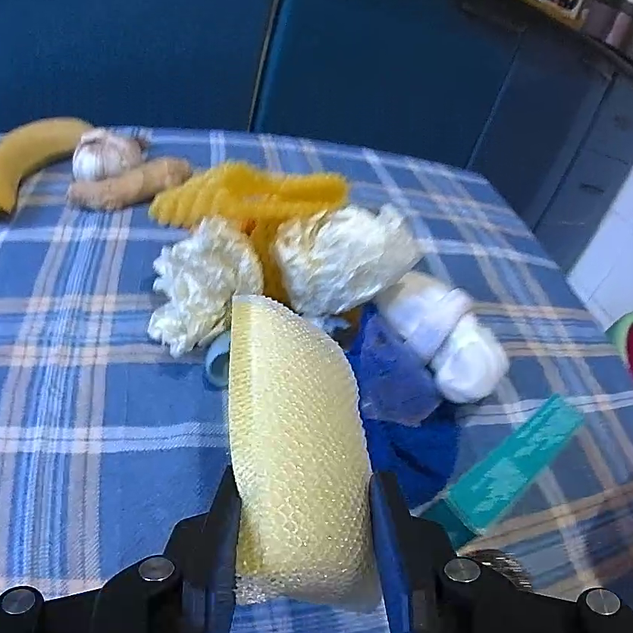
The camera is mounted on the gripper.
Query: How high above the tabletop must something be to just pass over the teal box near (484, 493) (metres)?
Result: 0.050 m
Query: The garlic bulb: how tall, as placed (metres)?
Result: 0.034 m
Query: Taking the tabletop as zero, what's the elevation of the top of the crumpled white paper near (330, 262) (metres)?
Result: 0.073 m
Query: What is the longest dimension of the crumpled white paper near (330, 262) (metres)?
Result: 0.064 m
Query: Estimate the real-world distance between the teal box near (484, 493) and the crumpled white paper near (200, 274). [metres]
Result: 0.150 m
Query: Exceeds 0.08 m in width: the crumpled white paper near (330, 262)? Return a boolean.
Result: False
